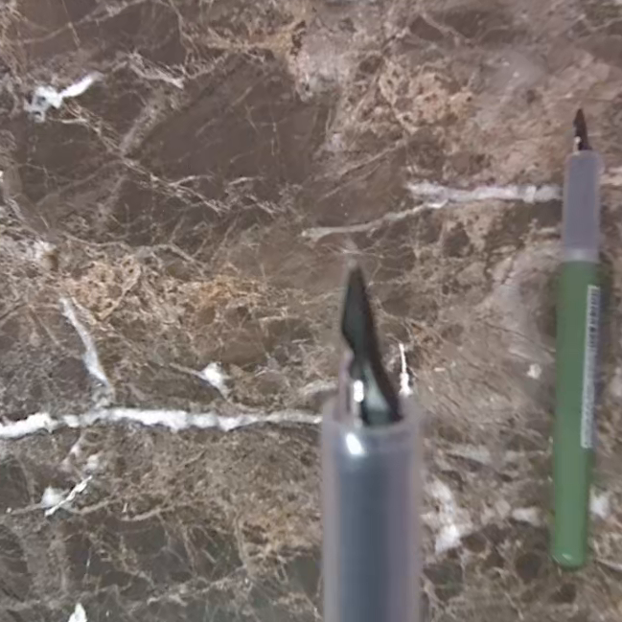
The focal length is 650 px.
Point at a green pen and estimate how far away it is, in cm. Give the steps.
Pixel: (576, 316)
Edges: (566, 566), (587, 137)
Span in pixels = √((587 − 566)² + (566 − 137)²) = 430 px
Physical span ≈ 11.5 cm
Distance = focal length × physical span ÷ span in pixels = 650 × 11.5 ÷ 430 = 17.4 cm
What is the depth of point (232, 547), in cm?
20.9
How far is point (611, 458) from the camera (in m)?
0.188
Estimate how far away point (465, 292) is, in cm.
20.2
